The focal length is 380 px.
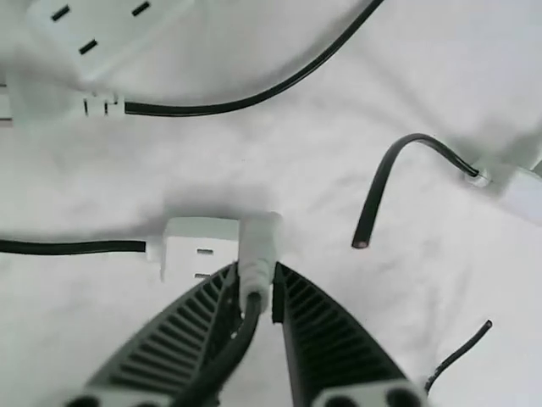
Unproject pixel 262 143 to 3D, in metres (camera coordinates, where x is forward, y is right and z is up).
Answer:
(0.185, -0.004, 0.028)

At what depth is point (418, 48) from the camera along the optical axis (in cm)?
19.5

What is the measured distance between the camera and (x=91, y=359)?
19.3cm

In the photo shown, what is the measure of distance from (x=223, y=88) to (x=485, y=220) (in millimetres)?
183

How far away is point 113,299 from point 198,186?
0.227ft

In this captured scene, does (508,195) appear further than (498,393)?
No

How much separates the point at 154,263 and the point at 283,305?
98 mm

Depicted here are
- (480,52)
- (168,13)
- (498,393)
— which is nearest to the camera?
(168,13)

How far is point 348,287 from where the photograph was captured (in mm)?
227

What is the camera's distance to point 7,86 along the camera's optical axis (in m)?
0.149

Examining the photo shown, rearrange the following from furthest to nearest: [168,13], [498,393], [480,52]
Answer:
[498,393]
[480,52]
[168,13]

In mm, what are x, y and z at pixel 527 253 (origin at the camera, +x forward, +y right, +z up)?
(263, 176, -35)

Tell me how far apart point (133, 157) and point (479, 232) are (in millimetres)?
212

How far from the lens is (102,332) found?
19.1 cm

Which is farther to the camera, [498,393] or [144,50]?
[498,393]

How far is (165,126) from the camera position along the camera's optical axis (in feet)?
0.556

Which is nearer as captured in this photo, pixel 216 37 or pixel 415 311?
pixel 216 37

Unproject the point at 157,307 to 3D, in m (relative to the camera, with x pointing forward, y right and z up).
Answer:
(0.195, -0.057, -0.054)

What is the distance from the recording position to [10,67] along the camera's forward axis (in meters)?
0.147

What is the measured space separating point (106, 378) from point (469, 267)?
23.9cm

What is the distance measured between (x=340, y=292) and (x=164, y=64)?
0.155 m

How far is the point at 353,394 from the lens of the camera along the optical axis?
3.00 inches

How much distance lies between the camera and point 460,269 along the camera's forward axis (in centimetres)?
25.0
